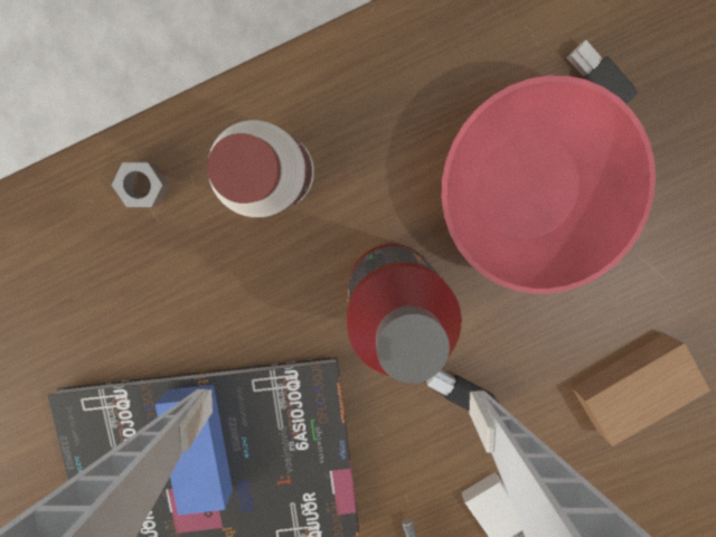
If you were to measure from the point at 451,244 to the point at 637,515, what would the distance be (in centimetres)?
24.3

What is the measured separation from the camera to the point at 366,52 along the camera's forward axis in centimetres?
29.5

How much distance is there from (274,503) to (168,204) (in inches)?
8.33

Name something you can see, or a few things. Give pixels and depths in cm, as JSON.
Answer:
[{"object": "book", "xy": [261, 442], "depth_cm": 32.9}, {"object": "bowl", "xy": [548, 185], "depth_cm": 30.6}, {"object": "plug", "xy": [455, 388], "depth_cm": 32.0}, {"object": "nut", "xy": [129, 191], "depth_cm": 30.1}, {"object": "block", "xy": [201, 463], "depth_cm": 30.9}, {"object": "bottle", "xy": [401, 313], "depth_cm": 20.5}]

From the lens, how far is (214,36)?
3.589ft

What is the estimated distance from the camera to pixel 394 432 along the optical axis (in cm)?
34.0

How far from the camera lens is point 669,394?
12.40 inches

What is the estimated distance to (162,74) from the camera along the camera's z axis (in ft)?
3.635

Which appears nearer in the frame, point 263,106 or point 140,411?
point 263,106

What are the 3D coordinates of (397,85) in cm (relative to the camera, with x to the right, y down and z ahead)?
(2.4, -11.1, 29.9)

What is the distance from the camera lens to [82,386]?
1.088ft

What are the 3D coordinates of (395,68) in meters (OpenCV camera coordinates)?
(0.023, -0.120, 0.297)

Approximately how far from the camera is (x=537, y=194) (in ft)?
1.007

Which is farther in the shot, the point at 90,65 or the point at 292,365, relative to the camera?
the point at 90,65

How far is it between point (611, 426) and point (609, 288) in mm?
90

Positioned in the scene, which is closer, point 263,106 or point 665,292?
point 263,106

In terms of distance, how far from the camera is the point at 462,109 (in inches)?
11.86

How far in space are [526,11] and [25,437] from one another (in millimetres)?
424
